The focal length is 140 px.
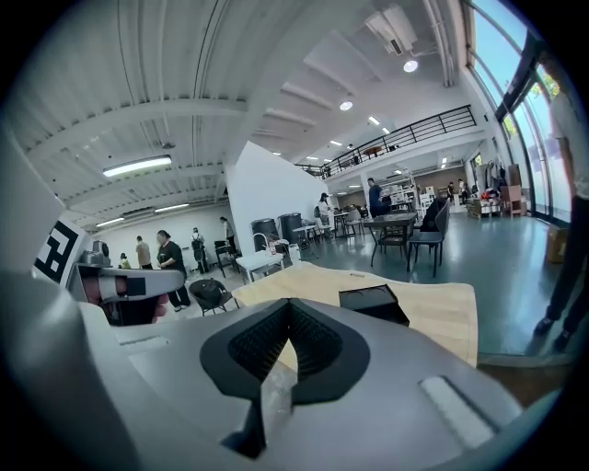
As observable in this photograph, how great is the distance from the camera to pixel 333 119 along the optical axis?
5.64 m

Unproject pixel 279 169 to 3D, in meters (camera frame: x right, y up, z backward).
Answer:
(-0.399, 1.928, -4.070)

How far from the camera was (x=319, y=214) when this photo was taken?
14.369 ft

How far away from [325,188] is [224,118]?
183.85 inches

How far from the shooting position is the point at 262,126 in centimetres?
570.7

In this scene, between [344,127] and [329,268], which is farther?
[344,127]

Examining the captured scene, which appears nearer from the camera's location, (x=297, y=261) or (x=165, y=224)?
(x=297, y=261)

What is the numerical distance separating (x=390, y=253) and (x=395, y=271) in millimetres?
648

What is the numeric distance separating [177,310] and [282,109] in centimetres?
778.0

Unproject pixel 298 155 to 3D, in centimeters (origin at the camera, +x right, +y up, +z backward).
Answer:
(39.9, 485.3, -808.6)

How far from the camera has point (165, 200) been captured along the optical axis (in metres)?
3.49

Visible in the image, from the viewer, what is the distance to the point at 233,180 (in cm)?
272.1

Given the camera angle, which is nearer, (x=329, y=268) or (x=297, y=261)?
(x=297, y=261)

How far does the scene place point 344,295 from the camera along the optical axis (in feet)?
1.92

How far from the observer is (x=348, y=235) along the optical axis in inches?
160.73

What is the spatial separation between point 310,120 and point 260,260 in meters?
7.67

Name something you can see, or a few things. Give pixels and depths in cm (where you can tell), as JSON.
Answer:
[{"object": "black box", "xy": [373, 303], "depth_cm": 47.9}, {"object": "table", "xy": [446, 317]}]

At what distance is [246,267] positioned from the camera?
1547 mm
